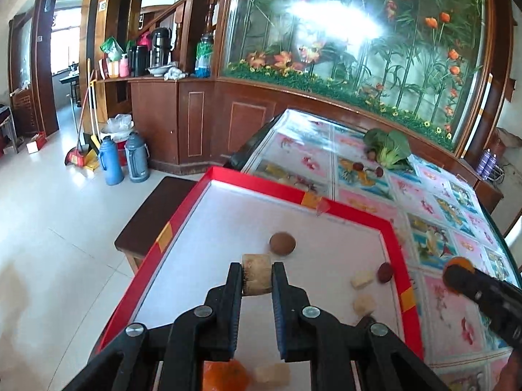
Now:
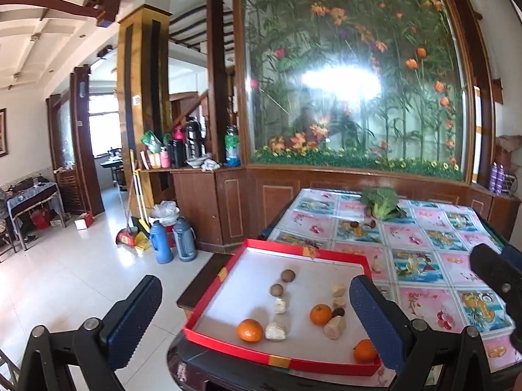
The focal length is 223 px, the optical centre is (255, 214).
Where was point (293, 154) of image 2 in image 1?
[273, 73]
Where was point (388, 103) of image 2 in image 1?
[394, 49]
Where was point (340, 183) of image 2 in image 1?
[321, 114]
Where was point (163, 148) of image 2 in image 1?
[124, 55]
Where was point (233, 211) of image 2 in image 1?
[194, 127]
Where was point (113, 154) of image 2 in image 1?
[74, 69]
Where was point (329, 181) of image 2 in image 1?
[309, 109]
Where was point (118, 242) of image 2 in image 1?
[67, 163]
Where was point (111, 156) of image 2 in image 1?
[72, 71]
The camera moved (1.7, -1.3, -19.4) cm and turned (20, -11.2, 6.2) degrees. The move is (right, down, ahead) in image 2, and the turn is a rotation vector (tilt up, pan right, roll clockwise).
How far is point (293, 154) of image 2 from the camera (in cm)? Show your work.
In image 1: (273, 73)
Lens distortion: too large to triangulate
Depth by eye ≈ 155.9 cm
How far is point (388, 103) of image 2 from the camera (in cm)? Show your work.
In image 1: (394, 49)
Lens distortion: too large to triangulate
Depth by eye ≈ 121.0 cm
